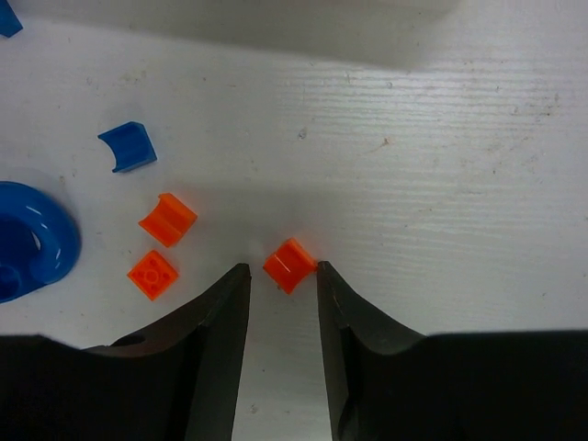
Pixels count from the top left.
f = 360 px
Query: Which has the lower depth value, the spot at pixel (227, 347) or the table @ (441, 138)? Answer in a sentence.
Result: Of the two, the spot at pixel (227, 347) and the table @ (441, 138), the one nearest the camera is the spot at pixel (227, 347).
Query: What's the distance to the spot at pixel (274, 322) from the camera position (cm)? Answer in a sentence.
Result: The z-distance from the camera to the spot at pixel (274, 322) is 15.8 cm.
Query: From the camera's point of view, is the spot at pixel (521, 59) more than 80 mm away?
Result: Yes
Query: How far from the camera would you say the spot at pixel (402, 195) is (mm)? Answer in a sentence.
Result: The distance between the lens and the spot at pixel (402, 195) is 145 mm.
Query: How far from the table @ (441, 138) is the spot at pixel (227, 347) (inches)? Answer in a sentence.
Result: Measured point to point, the spot at pixel (227, 347) and the table @ (441, 138) are 4.3 in apart.
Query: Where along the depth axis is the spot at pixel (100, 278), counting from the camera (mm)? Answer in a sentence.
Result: The estimated depth of the spot at pixel (100, 278) from the camera is 161 mm.
